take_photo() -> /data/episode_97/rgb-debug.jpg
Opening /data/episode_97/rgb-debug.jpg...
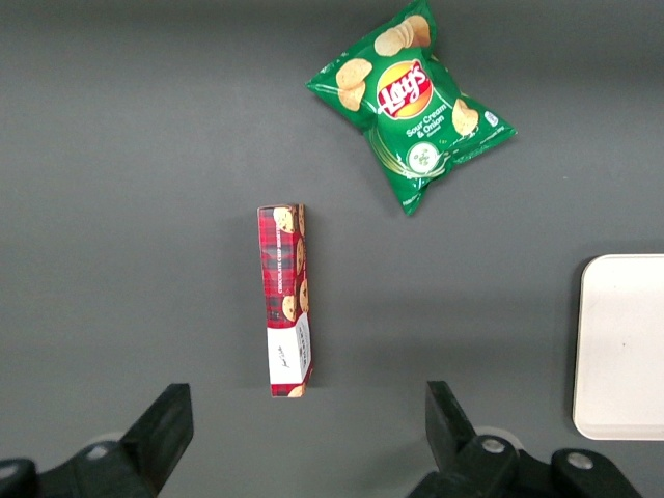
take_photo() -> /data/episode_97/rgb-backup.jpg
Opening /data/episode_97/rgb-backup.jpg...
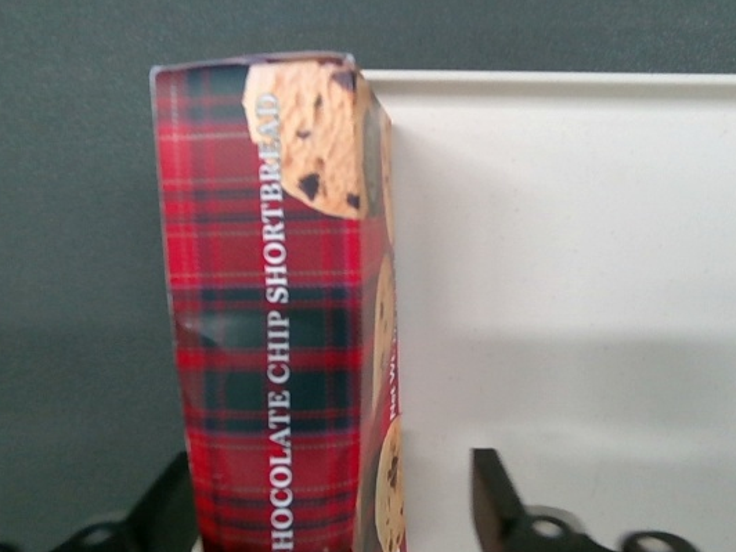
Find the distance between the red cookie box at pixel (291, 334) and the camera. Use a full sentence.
The z-distance from the camera to the red cookie box at pixel (291, 334) is 10.4 centimetres.
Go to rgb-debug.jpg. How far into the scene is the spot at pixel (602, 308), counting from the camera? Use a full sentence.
From where the picture was taken, the spot at pixel (602, 308) is about 55.4 centimetres away.
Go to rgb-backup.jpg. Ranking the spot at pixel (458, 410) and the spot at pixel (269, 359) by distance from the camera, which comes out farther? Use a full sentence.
Of the spot at pixel (458, 410) and the spot at pixel (269, 359), the more remote from the camera is the spot at pixel (458, 410).
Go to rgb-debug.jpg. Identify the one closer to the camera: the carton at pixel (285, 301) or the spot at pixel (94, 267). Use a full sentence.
Of the two, the carton at pixel (285, 301) and the spot at pixel (94, 267), the one nearest the camera is the carton at pixel (285, 301).
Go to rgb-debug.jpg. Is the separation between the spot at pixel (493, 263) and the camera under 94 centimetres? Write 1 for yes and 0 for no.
1
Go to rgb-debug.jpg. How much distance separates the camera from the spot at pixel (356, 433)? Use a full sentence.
The z-distance from the camera to the spot at pixel (356, 433) is 58.9 centimetres.
